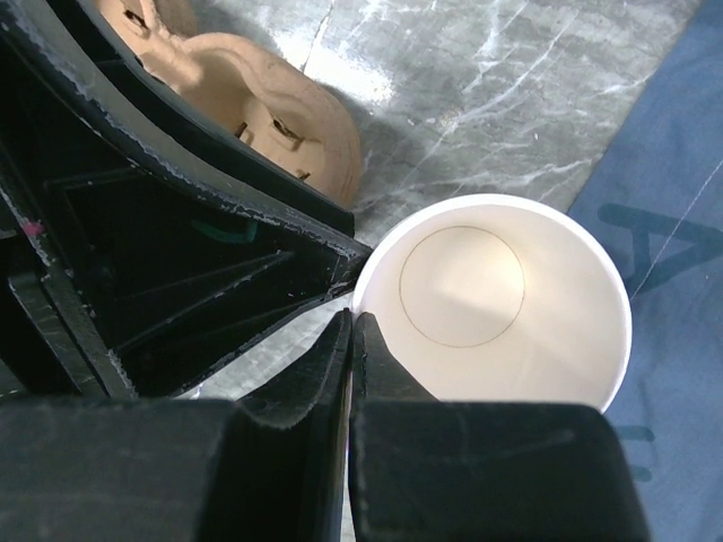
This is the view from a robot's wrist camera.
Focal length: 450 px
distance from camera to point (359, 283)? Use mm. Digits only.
139
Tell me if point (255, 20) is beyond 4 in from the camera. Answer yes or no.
Yes
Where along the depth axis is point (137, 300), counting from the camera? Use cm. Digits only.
11
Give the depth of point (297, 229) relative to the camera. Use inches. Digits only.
5
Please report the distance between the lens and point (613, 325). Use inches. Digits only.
6
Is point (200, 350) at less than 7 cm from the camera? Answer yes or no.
No
